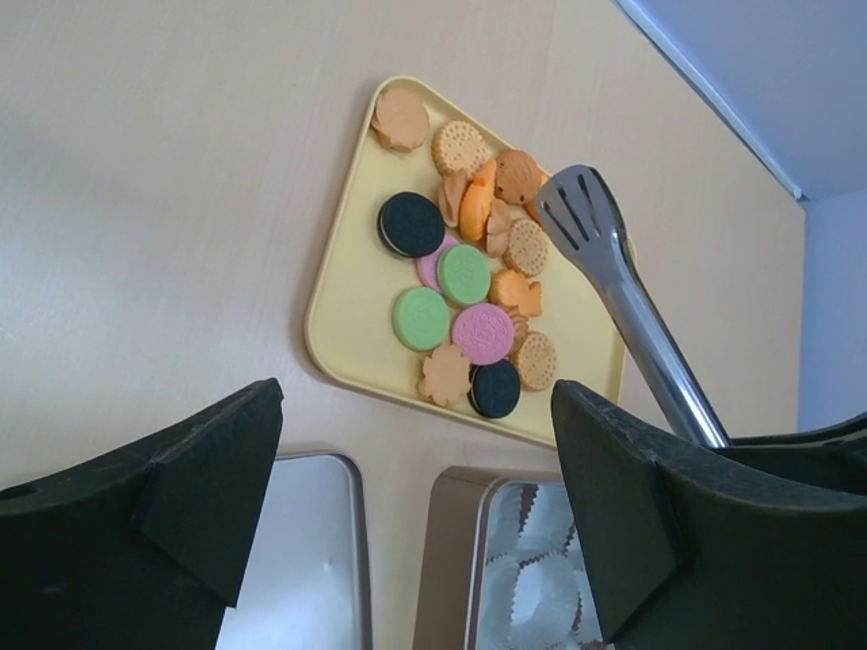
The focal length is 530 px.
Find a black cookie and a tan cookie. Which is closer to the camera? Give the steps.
Black cookie: at (411, 224), depth ≈ 36.0 cm
Tan cookie: at (537, 355), depth ≈ 42.9 cm
Compare the depths: 36.0 < 42.9
Closer: black cookie
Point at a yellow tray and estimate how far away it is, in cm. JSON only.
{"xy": [354, 345], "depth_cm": 34.5}
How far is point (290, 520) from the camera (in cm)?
31.1
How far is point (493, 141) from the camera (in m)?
0.420
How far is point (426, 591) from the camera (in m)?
0.357
